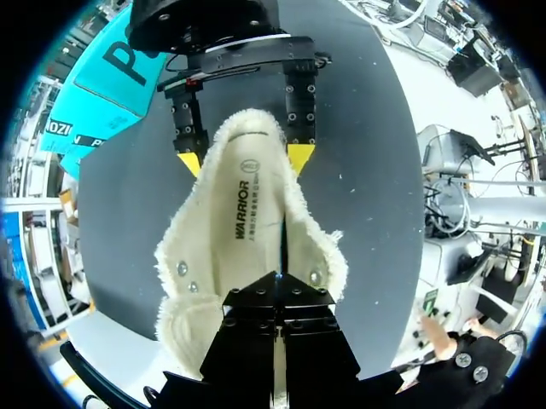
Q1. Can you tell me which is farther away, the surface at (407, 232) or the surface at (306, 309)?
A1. The surface at (407, 232) is further away.

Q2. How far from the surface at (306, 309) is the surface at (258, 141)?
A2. That's roughly 135 millimeters.

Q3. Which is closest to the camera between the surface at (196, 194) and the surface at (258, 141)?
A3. That's the surface at (196, 194).

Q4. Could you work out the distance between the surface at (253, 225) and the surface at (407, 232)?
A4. Estimated: 164 millimeters.

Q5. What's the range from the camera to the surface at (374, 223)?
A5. Roughly 165 millimeters.

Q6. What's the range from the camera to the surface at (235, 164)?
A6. I'd estimate 150 millimeters.

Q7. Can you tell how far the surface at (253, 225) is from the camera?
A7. The camera is 147 millimeters from the surface at (253, 225).

